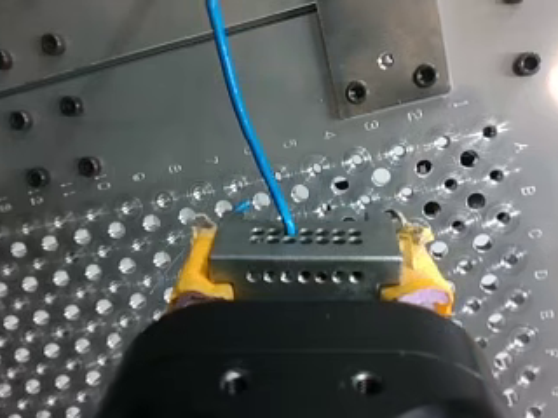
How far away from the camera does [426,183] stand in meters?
0.242

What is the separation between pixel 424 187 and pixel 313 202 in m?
0.054

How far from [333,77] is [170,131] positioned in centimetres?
8.6

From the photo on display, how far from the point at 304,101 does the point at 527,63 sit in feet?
0.324

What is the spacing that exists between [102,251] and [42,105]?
0.264ft

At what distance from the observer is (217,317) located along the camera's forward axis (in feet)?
0.281

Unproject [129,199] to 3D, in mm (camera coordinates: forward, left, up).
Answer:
(275, 77, 5)

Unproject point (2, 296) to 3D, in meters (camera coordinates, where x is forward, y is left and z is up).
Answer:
(0.304, 0.156, -0.050)

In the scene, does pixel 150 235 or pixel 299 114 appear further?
pixel 150 235

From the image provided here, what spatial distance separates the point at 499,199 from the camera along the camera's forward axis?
23.6 centimetres

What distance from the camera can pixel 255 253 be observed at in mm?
120

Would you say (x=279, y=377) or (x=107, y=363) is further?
(x=107, y=363)

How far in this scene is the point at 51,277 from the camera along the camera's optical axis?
29.4cm

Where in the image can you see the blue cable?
[241,105]

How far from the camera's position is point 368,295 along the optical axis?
0.394 feet

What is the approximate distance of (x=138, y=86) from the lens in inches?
10.28

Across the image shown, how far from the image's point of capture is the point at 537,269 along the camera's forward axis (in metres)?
0.239

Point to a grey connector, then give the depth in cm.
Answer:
(302, 265), 11.7 cm

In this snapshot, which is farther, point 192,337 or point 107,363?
point 107,363
